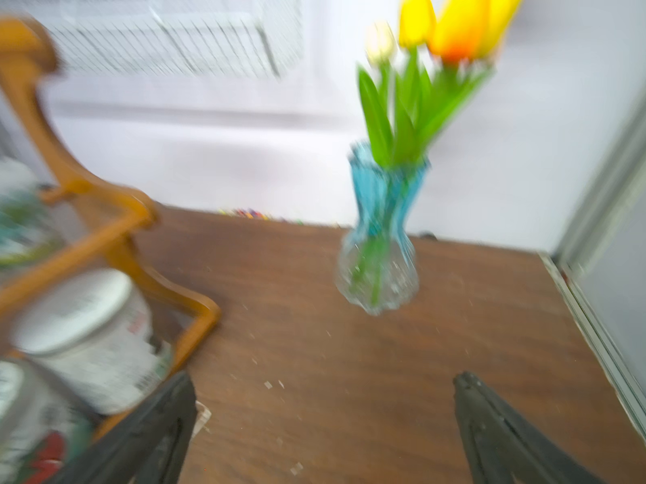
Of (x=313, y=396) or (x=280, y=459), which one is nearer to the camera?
(x=280, y=459)

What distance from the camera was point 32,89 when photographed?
0.23 metres

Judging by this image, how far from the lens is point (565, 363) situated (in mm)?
314

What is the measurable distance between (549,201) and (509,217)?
0.06 m

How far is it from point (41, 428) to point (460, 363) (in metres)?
0.38

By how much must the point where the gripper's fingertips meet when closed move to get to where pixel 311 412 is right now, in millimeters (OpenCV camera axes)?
(-11, 112, 182)

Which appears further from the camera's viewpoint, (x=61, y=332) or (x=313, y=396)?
(x=313, y=396)

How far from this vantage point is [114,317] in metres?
0.23

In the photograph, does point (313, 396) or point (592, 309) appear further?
point (592, 309)

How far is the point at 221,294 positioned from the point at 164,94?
360 mm

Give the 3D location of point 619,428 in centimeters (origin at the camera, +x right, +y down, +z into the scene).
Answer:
(28.1, 16.6, 26.4)

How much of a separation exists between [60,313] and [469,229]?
0.55 m

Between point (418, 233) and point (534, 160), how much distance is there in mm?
199

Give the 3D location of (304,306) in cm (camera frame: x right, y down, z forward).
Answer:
(-2.6, 8.3, 38.1)

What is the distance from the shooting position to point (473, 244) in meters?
0.47

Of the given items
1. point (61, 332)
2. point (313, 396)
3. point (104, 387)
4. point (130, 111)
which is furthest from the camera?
point (130, 111)

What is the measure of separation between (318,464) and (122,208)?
0.30 meters

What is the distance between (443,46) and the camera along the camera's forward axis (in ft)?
0.62

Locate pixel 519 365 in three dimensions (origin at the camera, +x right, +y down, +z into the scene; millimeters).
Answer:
(223, 130, 312)

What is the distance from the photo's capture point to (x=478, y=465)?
84 mm

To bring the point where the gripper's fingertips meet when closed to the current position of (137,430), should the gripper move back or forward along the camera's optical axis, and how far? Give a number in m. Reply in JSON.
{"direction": "back", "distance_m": 0.027}

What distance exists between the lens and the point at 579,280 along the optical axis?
1.527ft

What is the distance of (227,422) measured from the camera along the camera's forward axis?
27.3cm

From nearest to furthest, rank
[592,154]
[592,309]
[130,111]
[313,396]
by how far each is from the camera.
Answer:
[313,396], [592,154], [592,309], [130,111]

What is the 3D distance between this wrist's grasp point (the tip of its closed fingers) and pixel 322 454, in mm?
205

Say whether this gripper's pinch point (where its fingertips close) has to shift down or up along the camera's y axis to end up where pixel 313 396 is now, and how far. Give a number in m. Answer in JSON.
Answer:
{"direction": "down", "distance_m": 0.104}

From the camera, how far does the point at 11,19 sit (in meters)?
0.20
